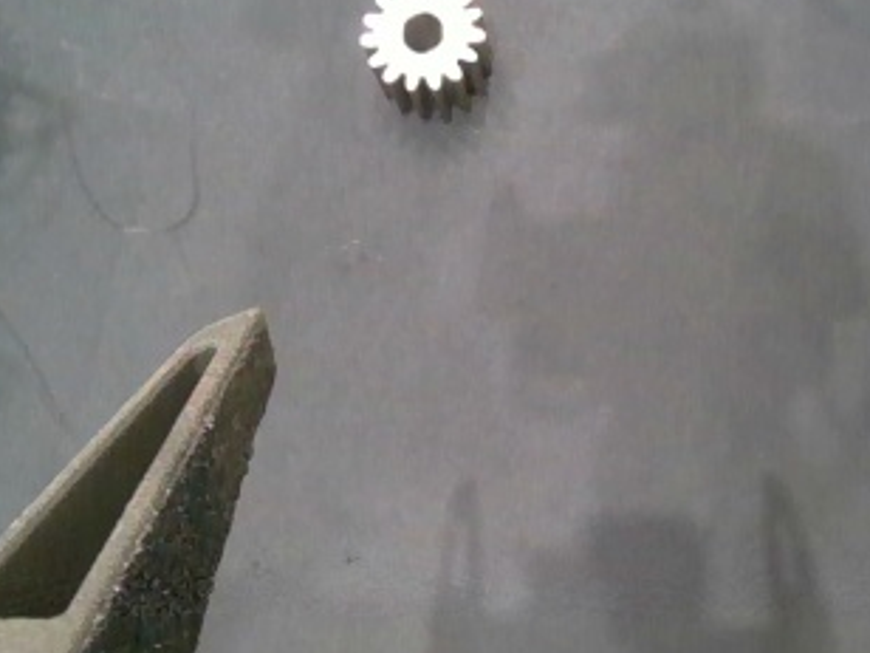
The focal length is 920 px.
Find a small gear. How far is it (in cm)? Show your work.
Position in the image: (425, 38)
Edge pixels: (375, 68), (481, 23)
Size in the image = √((481 − 375)² + (68 − 23)²) = 115 px
Real size ≈ 3.9 cm
Distance = focal length × real size / size in the image = 920 × 3.9 / 115 = 31.2 cm
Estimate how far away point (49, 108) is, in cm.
34.4
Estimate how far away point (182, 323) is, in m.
0.331
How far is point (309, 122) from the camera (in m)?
0.337
